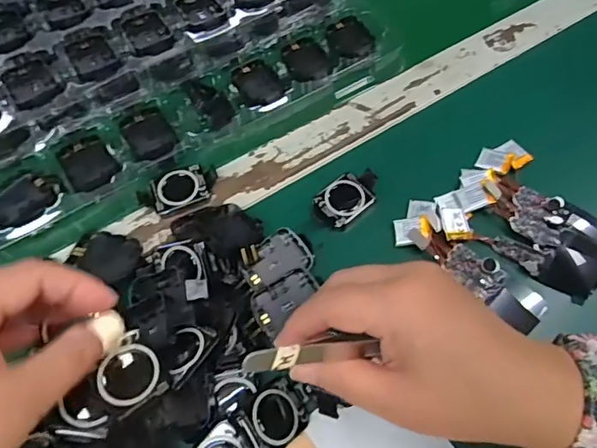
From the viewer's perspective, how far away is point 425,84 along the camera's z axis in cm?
42.2

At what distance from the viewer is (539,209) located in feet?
1.173

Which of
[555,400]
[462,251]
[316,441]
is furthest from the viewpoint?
[462,251]

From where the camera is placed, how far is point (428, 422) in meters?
0.227

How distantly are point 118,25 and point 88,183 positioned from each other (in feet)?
0.441

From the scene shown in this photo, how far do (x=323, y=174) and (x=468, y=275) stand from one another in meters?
0.128

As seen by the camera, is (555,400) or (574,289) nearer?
(555,400)

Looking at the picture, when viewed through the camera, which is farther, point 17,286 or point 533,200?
point 533,200

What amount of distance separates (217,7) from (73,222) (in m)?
0.205

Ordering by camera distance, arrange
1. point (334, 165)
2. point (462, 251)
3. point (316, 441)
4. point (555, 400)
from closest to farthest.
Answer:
point (555, 400) < point (316, 441) < point (462, 251) < point (334, 165)

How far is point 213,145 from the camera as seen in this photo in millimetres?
398

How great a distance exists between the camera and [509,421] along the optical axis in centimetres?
22.6

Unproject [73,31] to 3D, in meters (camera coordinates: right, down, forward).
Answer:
(-0.176, -0.154, 0.422)

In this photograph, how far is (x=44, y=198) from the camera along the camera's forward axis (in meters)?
0.386

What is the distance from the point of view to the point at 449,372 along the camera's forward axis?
221 mm

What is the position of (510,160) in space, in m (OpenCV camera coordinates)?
(0.163, -0.049, 0.375)

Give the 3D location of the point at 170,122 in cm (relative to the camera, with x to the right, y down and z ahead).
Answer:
(-9.7, -8.0, 40.8)

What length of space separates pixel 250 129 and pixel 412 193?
0.136 metres

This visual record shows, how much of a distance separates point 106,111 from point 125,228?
0.313 feet

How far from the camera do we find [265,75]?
0.423 m

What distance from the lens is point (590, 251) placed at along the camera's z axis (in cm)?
33.8

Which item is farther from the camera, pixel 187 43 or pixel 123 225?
pixel 187 43

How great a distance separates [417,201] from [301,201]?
0.084 meters
